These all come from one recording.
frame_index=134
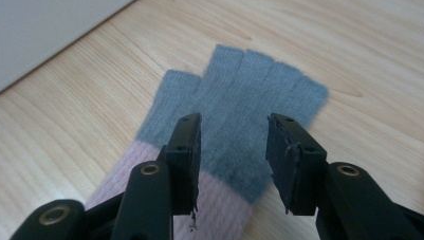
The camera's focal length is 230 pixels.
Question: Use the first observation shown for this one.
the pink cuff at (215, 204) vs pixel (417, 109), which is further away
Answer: pixel (417, 109)

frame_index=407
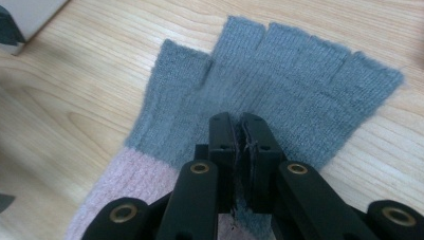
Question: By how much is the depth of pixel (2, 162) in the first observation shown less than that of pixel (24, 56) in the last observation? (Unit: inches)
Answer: 1.6 in

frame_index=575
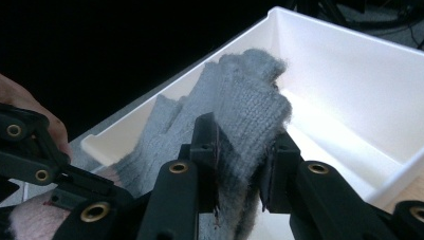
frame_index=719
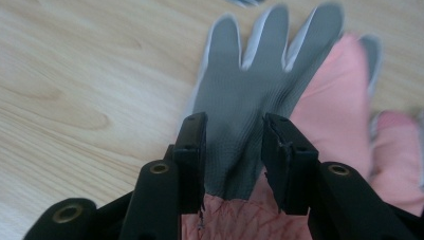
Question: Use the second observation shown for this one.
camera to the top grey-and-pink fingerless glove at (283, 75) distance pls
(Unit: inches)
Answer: ~4.3 in

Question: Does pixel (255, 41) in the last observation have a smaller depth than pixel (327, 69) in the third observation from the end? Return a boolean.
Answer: false

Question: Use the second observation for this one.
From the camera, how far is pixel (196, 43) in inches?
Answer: ~7.4 in

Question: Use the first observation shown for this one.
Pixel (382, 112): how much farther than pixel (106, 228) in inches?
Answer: ~4.1 in

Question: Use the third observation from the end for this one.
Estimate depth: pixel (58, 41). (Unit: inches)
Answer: ~7.8 in

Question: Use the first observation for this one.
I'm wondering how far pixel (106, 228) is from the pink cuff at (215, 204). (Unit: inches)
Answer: ~2.3 in

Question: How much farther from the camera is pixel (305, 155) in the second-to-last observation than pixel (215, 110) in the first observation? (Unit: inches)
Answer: 6.0 in

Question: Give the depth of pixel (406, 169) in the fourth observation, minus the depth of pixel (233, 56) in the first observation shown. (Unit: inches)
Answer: -3.0 in

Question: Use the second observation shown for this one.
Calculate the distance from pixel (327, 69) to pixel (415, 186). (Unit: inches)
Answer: ~3.8 in

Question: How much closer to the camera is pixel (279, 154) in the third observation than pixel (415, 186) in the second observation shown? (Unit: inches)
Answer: 2.4 in

